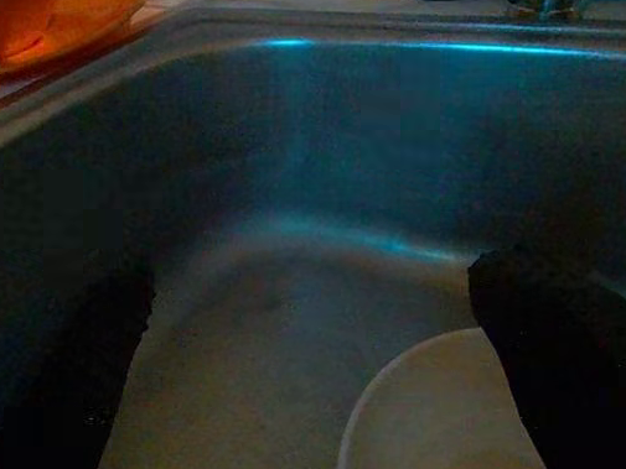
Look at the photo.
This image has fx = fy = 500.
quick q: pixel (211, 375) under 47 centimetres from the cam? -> Yes.
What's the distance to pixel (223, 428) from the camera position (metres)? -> From where the picture was taken, pixel (223, 428) is about 0.296 metres away.
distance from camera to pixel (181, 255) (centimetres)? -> The distance from the camera to pixel (181, 255) is 37.0 centimetres.
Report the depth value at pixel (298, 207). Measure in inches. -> The distance from the camera to pixel (298, 207) is 15.6 inches.
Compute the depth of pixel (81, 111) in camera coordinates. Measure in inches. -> Looking through the camera, pixel (81, 111) is about 11.3 inches away.
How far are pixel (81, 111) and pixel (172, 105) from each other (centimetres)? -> Measured point to point, pixel (81, 111) and pixel (172, 105) are 6.4 centimetres apart.
